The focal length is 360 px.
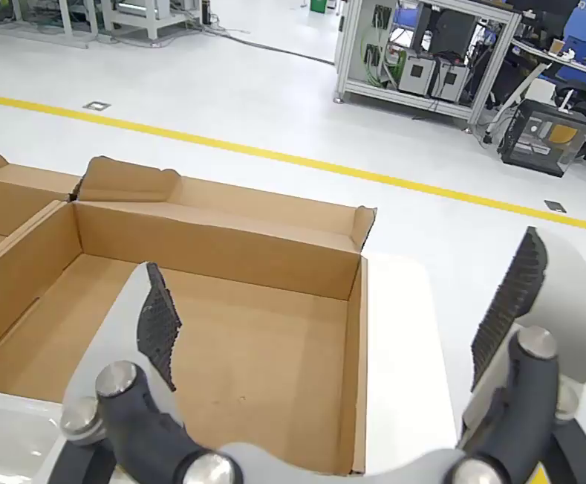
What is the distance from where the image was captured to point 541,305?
78mm

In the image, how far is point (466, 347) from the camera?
1219mm

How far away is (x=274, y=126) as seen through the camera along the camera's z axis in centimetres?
242.1

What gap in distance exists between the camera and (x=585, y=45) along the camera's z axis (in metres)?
3.87

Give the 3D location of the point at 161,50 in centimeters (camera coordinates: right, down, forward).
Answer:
(-117.1, -168.5, 332.0)

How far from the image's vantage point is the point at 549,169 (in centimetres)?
244.5

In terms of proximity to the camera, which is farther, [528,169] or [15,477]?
[528,169]

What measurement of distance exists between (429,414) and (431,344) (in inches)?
3.05

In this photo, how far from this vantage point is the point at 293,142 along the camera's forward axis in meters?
2.29

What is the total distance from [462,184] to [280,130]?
1229 mm

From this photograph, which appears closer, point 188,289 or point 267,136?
point 188,289

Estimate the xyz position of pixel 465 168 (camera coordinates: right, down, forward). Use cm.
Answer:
(114.7, -50.4, 229.6)

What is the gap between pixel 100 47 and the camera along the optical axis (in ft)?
10.48

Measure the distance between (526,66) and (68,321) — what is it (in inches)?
124.98

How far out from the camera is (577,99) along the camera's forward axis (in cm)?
246.9

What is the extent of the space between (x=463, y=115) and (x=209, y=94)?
1.99 meters

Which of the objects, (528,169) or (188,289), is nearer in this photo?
(188,289)

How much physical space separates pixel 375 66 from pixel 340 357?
294.3cm

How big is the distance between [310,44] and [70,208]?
438.3 cm

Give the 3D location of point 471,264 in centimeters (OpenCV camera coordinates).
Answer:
(80.6, 10.5, 155.9)

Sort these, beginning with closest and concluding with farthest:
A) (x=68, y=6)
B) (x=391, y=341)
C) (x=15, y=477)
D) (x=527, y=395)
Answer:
(x=527, y=395) → (x=15, y=477) → (x=391, y=341) → (x=68, y=6)

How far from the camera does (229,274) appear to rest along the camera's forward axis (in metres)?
0.42

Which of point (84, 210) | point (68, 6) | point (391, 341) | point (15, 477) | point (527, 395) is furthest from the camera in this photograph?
point (68, 6)
